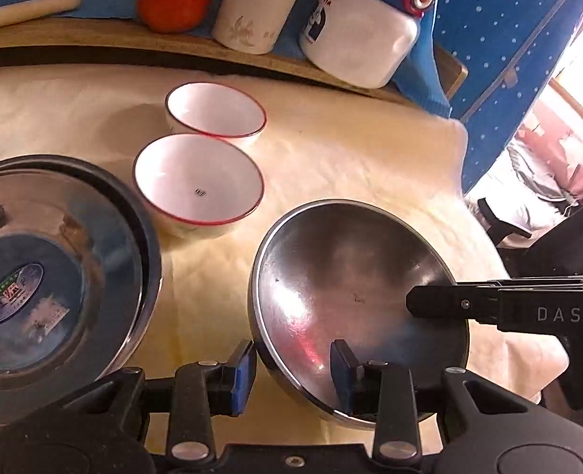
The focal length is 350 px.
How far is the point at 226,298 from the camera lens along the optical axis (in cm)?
21.6

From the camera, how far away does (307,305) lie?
0.183 m

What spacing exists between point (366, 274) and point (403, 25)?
0.259 m

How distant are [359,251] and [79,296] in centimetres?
16.4

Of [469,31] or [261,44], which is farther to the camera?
[469,31]

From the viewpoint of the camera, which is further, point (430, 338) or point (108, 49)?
point (108, 49)

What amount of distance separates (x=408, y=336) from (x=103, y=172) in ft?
0.691

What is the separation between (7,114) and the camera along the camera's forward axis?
9.23 inches

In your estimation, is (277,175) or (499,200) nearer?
(277,175)

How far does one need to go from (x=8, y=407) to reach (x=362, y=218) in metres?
0.215

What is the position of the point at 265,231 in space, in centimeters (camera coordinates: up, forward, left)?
(0.4, 26.3, 1.9)

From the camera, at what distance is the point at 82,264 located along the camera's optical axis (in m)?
0.183

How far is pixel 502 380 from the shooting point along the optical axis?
0.245 m

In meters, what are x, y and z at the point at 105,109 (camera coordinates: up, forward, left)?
(0.122, 0.284, 0.173)

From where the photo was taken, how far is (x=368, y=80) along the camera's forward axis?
1.134 feet

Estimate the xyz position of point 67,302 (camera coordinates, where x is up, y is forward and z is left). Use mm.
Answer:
(-34, 168, 126)

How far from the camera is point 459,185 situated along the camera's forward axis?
0.435m

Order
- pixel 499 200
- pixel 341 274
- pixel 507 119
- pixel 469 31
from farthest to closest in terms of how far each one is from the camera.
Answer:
pixel 499 200, pixel 507 119, pixel 469 31, pixel 341 274

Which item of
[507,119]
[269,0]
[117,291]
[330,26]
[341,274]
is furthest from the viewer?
[507,119]

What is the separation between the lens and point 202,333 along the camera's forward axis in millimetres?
195

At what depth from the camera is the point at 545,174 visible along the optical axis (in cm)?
188.8

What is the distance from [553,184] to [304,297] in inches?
94.39

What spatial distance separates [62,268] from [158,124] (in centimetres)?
16.9
